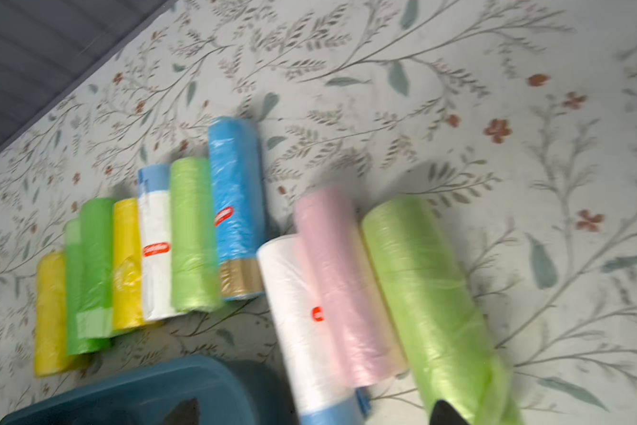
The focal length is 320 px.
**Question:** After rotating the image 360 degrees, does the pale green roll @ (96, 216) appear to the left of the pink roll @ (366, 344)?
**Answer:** yes

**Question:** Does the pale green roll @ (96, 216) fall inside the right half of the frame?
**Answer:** no

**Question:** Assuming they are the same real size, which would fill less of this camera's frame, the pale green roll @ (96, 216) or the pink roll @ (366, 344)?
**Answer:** the pale green roll

